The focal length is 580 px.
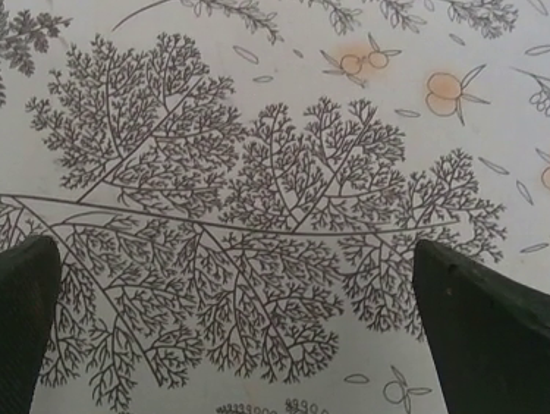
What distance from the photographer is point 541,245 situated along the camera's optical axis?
0.585 ft

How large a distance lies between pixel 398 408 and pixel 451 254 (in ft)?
0.168

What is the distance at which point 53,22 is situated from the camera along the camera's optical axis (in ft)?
0.556

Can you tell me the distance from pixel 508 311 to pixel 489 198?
0.261 ft

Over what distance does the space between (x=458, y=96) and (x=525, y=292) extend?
3.56 inches

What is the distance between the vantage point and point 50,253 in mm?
136

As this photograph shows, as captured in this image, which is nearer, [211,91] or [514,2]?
[211,91]

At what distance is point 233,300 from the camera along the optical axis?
0.528ft

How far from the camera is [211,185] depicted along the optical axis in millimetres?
167

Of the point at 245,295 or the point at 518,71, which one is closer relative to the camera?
the point at 245,295

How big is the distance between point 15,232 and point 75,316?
0.029m

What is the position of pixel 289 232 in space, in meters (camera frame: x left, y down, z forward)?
(-0.004, 0.007, 0.167)

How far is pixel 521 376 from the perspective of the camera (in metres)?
0.102

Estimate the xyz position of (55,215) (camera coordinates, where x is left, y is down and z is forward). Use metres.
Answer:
(0.062, 0.002, 0.158)

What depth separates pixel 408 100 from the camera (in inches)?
7.17

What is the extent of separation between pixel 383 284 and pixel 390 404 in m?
0.032

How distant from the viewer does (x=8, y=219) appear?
15.6cm

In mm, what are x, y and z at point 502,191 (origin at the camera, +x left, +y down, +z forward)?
(-69, -5, 180)

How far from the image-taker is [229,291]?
6.34 inches

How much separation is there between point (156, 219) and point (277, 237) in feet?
0.115

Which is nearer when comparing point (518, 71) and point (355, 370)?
point (355, 370)
